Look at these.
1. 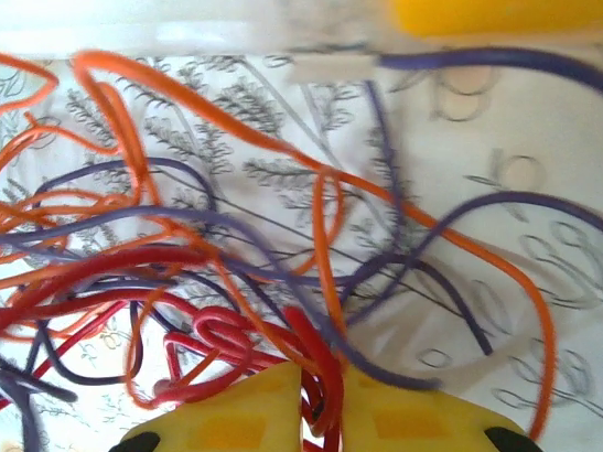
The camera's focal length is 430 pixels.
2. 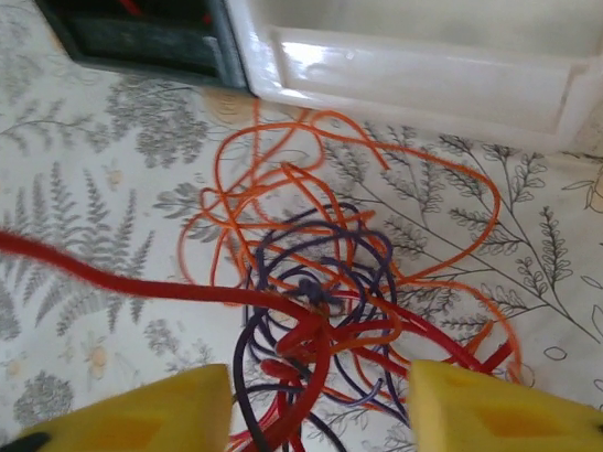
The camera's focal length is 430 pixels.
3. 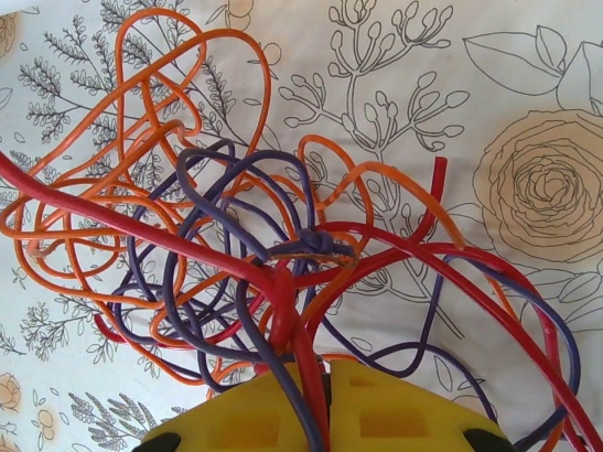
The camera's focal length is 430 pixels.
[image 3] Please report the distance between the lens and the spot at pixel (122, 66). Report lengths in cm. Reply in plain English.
The spot at pixel (122, 66) sits about 15.7 centimetres away.
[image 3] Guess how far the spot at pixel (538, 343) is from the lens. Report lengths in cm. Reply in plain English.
Its depth is about 11.0 centimetres.
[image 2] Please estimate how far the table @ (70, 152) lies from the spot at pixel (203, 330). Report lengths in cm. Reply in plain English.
Around 14.5 centimetres, point to point.
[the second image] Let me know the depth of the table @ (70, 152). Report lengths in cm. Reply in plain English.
I'd estimate 26.5 centimetres.
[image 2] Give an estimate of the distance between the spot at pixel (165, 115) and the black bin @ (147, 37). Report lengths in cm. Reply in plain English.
Approximately 5.3 centimetres.
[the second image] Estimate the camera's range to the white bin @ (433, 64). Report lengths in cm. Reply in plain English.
Depth: 12.3 centimetres.
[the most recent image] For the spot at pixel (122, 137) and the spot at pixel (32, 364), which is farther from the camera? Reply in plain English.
The spot at pixel (32, 364) is further.
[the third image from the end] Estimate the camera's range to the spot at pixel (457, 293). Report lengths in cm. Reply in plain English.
Close to 8.4 centimetres.
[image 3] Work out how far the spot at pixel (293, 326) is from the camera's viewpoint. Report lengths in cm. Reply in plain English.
The spot at pixel (293, 326) sits about 6.7 centimetres away.
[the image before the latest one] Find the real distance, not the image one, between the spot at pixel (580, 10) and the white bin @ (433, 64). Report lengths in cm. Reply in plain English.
Estimated: 6.4 centimetres.
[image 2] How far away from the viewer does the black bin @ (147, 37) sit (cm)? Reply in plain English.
I'd estimate 18.2 centimetres.
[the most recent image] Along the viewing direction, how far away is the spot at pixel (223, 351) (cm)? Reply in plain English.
Its depth is about 10.2 centimetres.
